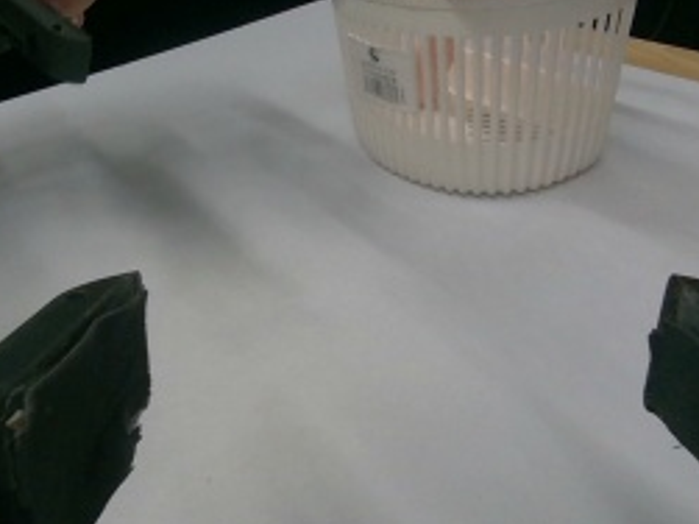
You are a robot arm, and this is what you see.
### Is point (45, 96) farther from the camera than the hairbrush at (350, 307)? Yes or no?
Not in view.

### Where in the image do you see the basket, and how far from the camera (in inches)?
(485, 76), 11 inches

